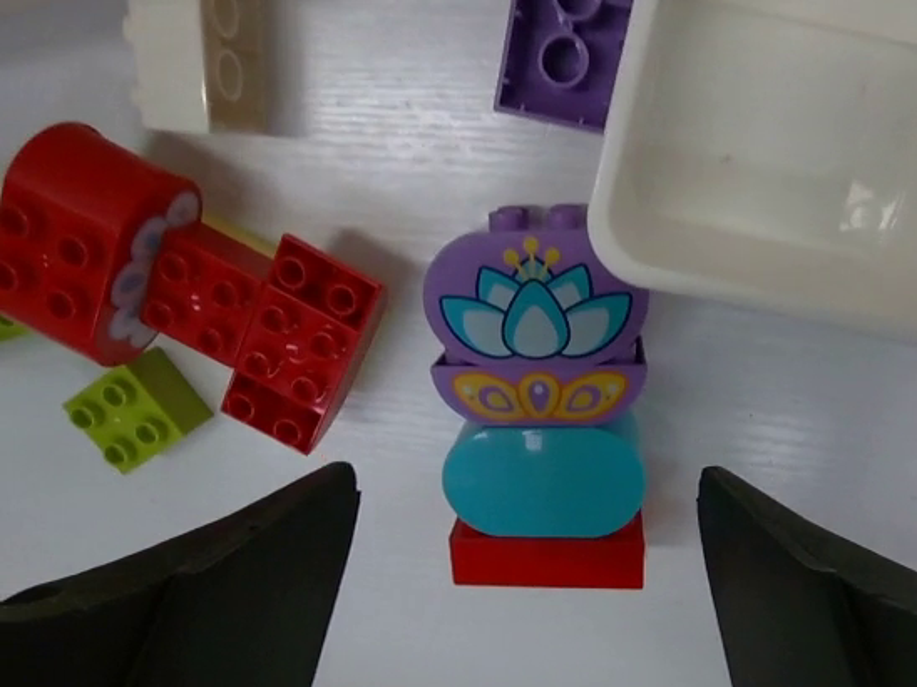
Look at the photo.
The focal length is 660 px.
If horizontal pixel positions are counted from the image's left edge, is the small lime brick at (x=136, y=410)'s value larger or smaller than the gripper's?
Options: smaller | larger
smaller
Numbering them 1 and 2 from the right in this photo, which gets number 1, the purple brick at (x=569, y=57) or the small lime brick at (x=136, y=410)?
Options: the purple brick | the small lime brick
the purple brick
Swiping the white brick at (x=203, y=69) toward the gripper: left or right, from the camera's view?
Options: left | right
right
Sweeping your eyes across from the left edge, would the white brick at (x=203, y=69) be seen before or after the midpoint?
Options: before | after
before
